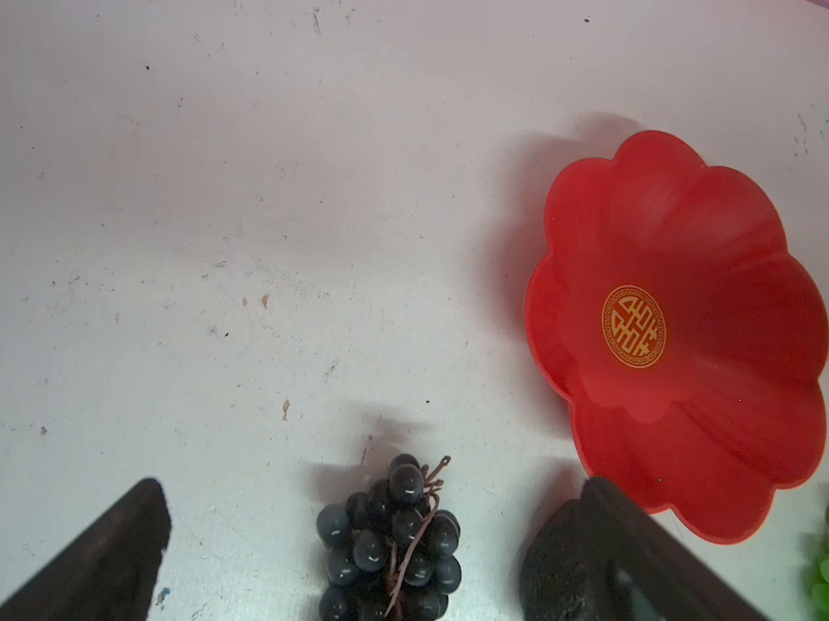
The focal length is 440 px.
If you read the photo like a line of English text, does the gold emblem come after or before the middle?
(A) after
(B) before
A

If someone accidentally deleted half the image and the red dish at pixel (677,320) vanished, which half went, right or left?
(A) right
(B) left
A

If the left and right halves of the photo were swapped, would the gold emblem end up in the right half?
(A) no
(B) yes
A

